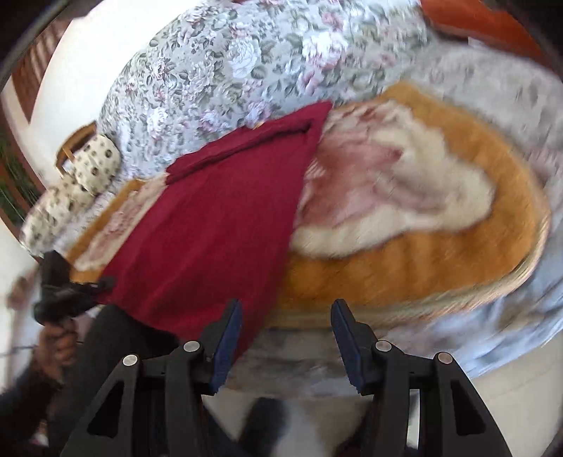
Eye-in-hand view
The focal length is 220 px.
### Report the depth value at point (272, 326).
16.4 centimeters

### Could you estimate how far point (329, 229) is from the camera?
16.7 centimeters

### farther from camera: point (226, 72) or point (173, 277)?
Point (226, 72)

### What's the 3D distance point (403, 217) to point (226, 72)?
61.6 centimeters

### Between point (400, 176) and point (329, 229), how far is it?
8.7 centimeters

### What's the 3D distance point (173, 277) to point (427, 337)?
21.8 centimeters

